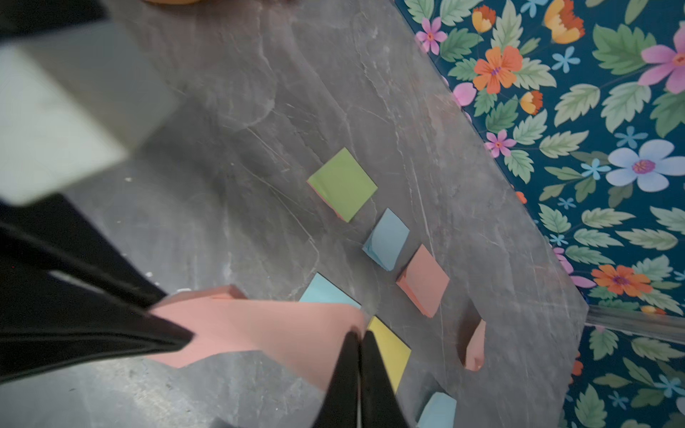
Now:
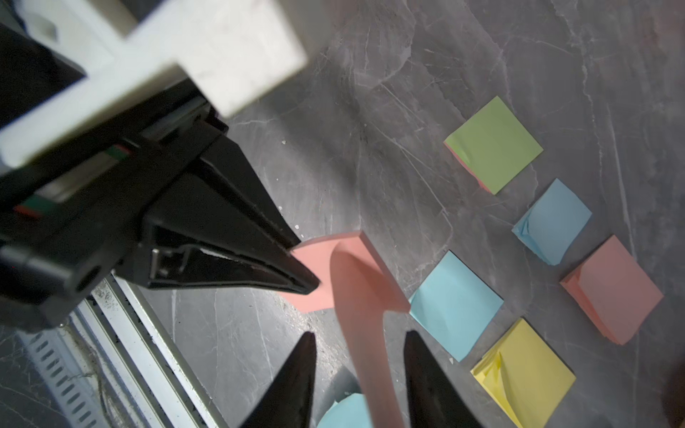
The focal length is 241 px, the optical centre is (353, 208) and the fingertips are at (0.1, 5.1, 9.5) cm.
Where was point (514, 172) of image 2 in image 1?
[360, 205]
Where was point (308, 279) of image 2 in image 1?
[177, 335]
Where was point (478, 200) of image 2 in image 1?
[337, 227]
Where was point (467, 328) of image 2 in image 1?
[336, 335]
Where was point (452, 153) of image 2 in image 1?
[314, 190]
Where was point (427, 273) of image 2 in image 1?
[299, 296]
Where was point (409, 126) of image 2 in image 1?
[276, 166]
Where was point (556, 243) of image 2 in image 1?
[390, 254]
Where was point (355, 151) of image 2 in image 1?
[221, 188]
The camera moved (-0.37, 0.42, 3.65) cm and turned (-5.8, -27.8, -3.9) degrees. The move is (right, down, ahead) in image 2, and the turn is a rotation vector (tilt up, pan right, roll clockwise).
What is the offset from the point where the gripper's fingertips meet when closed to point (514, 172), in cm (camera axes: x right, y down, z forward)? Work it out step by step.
Match in image 1: (360, 205)
Lens distortion: small
Without the rotation = (360, 205) rotated by (5.8, 27.8, 3.9) degrees = (491, 183)
Disparity in x = 491 − 514 = -23 px
Pixels from centre = 491 − 353 = 138 px
Depth = (focal length × move right − pixels from centre × move ahead) ÷ disparity = (241 × (-0.37) − 138 × 3.65) ÷ (-23) = (-89.17 − 503.7) ÷ (-23) = -592.87 ÷ (-23) = 25.8 cm
Right of the camera ≈ 17.3 cm
Down from the camera ≈ -3.6 cm
Offset = (right, down, depth) − fingertips = (17.3, -3.6, 25.8) − (0.1, 5.1, 9.5) = (17.2, -8.7, 16.3) cm
If I closed now, would that point be between the fingertips? no
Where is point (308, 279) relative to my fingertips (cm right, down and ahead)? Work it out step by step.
Match in image 1: (177, 335)
Lens distortion: small
Without the rotation = (177, 335) rotated by (5.8, 27.8, 3.9) degrees = (316, 279)
Disparity in x = 316 − 308 = 8 px, too small to triangulate
Depth by eye ≈ 11.7 cm
Right of the camera ≈ -2.2 cm
Down from the camera ≈ 3.2 cm
Offset = (right, down, depth) − fingertips = (-2.2, 3.2, 11.7) − (0.1, 5.1, 9.5) = (-2.3, -1.9, 2.2) cm
If I closed now, would that point be between the fingertips? no
